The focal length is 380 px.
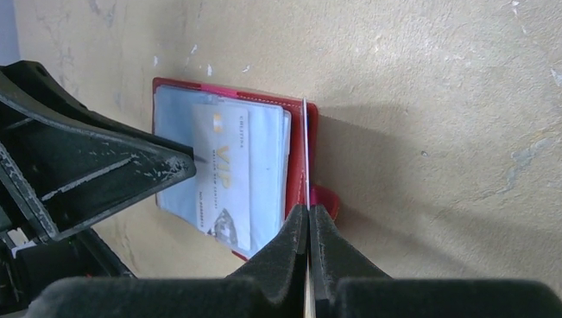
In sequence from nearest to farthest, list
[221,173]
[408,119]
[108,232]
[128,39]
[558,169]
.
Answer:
[558,169]
[408,119]
[221,173]
[128,39]
[108,232]

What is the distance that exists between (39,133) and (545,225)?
0.778ft

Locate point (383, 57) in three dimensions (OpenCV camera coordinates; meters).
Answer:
(0.043, -0.042, 0.155)

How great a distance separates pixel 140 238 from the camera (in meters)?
0.372

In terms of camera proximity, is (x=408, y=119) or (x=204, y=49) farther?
(x=204, y=49)

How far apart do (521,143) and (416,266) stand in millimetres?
67

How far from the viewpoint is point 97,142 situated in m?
0.214

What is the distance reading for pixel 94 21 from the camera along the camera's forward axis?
36.5 centimetres

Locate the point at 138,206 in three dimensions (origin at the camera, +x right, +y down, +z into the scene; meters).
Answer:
(-0.133, 0.045, 0.362)

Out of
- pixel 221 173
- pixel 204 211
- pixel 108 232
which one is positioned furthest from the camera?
pixel 108 232

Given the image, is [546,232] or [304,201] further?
[304,201]

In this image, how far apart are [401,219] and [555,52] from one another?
0.084 metres

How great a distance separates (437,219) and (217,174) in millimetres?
136

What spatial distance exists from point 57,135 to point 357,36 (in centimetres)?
16.4

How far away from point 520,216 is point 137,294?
0.133 metres

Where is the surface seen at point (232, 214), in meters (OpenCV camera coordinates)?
(-0.029, 0.034, 0.230)

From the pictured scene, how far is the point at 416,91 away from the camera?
14.6 centimetres

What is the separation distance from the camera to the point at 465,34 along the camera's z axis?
130 mm

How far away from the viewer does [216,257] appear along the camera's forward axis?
27.5 cm

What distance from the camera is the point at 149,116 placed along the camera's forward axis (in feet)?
1.031

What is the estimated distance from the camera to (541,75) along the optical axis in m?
0.115

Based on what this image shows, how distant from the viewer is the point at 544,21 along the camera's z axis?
112 millimetres

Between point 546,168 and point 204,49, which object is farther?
point 204,49
